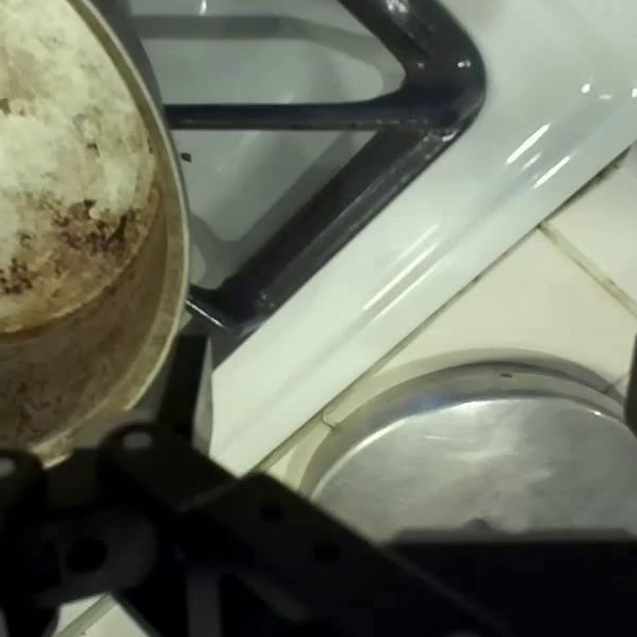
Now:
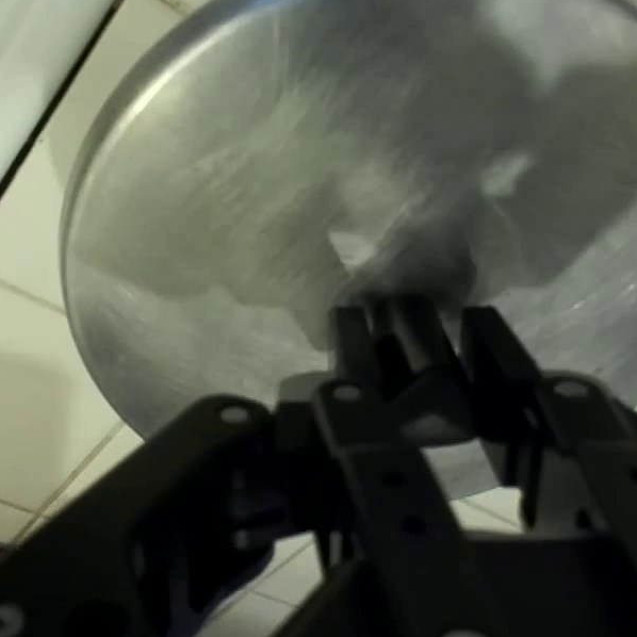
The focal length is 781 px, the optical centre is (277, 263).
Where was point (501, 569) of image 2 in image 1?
on the gripper
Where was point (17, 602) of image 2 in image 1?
on the gripper
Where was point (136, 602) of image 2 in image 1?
on the gripper
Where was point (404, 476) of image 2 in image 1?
on the gripper
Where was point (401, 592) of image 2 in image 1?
on the gripper
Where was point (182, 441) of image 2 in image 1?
on the gripper
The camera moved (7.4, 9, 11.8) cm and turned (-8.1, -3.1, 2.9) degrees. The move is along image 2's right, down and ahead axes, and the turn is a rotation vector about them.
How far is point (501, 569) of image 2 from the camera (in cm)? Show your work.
In image 1: it moves with the camera, so can't triangulate
Estimated depth ≈ 9.0 cm
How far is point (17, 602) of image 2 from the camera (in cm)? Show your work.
In image 1: it moves with the camera, so can't triangulate
Estimated depth ≈ 8.4 cm
